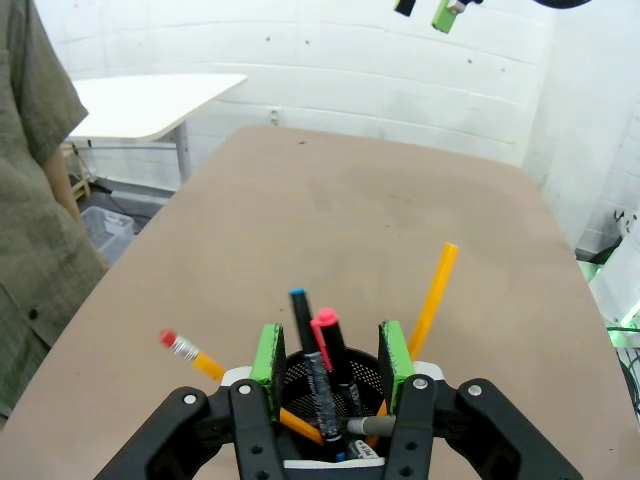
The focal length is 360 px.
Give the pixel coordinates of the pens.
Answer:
(331,351)

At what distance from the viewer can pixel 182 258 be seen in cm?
38.4

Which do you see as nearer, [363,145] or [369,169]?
[369,169]

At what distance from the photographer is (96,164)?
196.2 centimetres

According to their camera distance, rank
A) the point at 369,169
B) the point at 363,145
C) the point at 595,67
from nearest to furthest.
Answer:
the point at 369,169 → the point at 363,145 → the point at 595,67

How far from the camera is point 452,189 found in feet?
1.800

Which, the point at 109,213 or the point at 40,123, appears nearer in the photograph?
the point at 40,123

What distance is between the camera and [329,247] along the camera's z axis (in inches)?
16.34

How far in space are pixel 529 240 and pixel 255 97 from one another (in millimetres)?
1445

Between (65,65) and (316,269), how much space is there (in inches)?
83.35

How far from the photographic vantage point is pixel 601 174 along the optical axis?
138.2 centimetres

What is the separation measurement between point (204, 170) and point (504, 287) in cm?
45.3

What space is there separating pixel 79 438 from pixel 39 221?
0.969 ft

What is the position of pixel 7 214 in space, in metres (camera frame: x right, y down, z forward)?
(-0.366, -0.036, 0.310)

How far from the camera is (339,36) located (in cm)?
135.3

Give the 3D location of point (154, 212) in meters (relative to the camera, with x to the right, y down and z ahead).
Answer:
(-0.894, -0.178, 1.822)

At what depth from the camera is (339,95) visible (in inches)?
59.85

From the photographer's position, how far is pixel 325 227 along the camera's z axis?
1.455 feet
